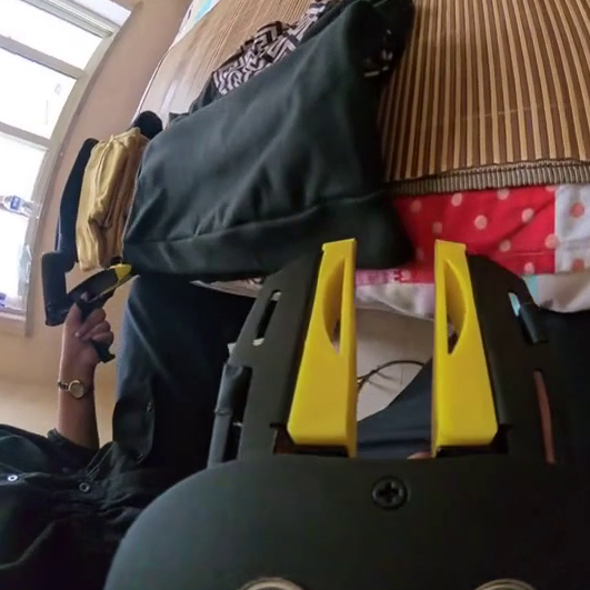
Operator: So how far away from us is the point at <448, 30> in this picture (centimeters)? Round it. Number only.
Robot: 18
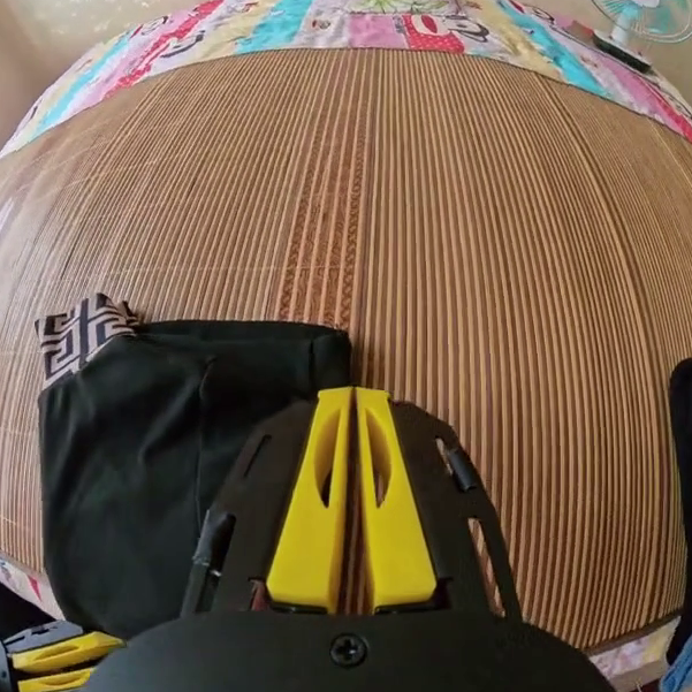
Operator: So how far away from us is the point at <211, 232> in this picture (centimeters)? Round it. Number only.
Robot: 31
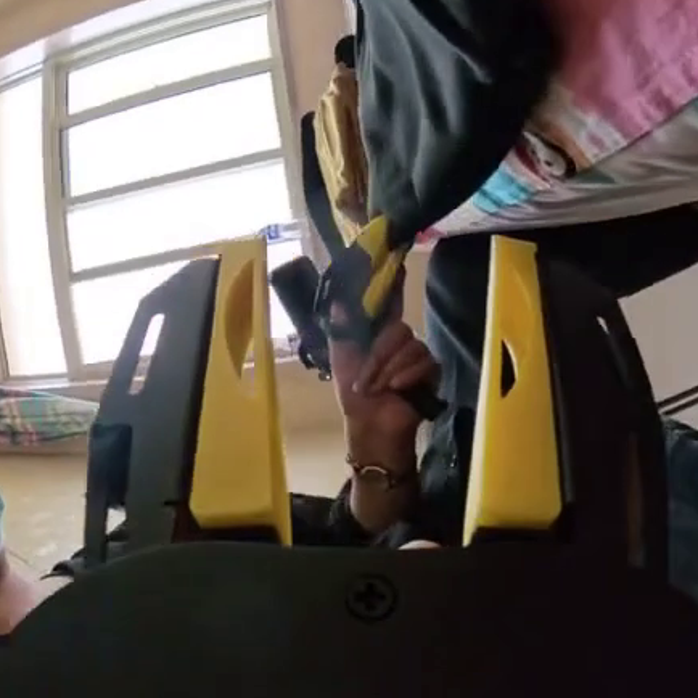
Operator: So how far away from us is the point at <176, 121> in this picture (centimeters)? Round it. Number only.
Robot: 197
